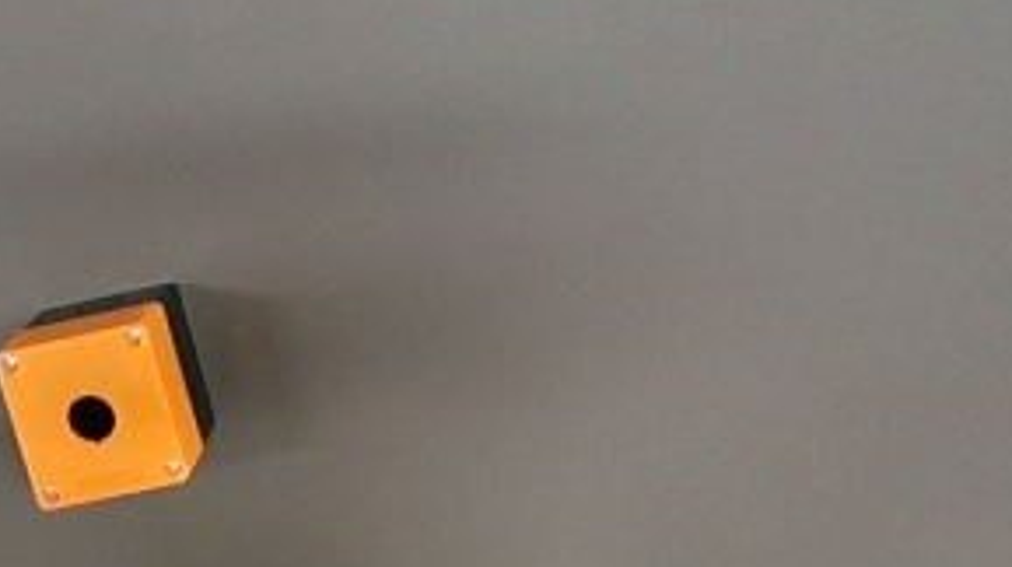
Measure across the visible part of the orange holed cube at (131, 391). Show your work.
Real span ≈ 8.7 cm
Endpoints: (10, 425), (199, 373)
Span in the image = sqrt((199 - 10)^2 + (425 - 373)^2) = 196 px
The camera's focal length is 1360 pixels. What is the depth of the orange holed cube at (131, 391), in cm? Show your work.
Distance from the camera = focal length * real span / span in the image = 1360 * 8.7 / 196 = 60.4 cm
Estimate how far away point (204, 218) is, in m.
0.66
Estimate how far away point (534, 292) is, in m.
0.66
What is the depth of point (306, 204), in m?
0.65
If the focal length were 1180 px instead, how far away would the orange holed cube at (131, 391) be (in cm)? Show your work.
Distance from the camera = focal length * real span / span in the image = 1180 * 8.7 / 196 = 52.4 cm
